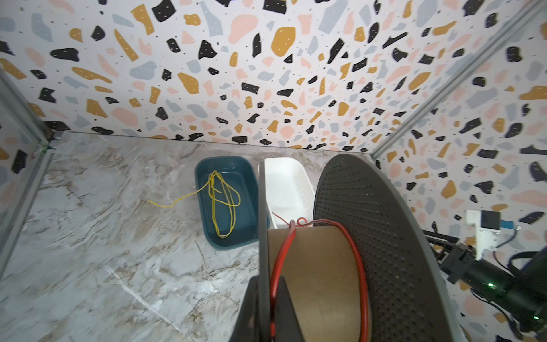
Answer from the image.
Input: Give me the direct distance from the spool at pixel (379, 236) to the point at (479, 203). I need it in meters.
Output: 0.804 m
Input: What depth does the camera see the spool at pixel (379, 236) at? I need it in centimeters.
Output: 10.6 cm
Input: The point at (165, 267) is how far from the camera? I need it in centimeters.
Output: 43.4 cm
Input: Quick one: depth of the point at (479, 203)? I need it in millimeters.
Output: 620 mm
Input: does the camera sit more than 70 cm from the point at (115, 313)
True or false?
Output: false
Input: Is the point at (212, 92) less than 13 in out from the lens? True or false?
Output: false
